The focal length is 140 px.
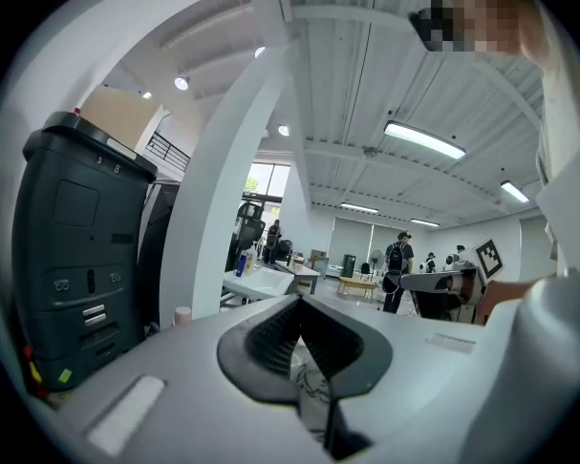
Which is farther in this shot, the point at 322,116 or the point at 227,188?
the point at 322,116

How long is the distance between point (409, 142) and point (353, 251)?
4201mm

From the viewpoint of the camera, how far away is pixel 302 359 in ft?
1.243

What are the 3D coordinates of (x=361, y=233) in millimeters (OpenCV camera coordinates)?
(2704, 63, 5081)

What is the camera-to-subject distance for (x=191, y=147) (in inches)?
177.91

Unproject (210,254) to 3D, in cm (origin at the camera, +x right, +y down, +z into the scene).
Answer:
(-33.9, 9.7, 57.5)

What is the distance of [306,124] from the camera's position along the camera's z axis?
1781 millimetres

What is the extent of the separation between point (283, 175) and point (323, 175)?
2890mm

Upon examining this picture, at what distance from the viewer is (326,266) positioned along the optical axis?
200.78 inches

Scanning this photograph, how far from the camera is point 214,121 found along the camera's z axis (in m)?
0.581

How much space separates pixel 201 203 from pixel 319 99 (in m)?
1.816

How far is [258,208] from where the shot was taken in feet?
4.992

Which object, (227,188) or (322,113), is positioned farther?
(322,113)

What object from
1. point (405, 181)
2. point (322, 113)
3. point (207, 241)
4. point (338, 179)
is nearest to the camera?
point (207, 241)

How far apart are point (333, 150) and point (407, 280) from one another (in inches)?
94.58

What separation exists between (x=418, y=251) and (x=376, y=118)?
5048 millimetres

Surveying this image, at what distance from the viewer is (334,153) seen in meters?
2.061

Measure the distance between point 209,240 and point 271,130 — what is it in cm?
563.4

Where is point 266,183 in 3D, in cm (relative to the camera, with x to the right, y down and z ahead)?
(-101.7, -203.3, 587.0)

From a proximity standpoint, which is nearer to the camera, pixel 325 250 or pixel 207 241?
pixel 207 241

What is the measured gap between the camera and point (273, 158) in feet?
18.481

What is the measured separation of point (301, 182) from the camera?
335.7 centimetres

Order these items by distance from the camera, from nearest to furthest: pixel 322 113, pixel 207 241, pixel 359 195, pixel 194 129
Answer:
pixel 207 241
pixel 322 113
pixel 359 195
pixel 194 129
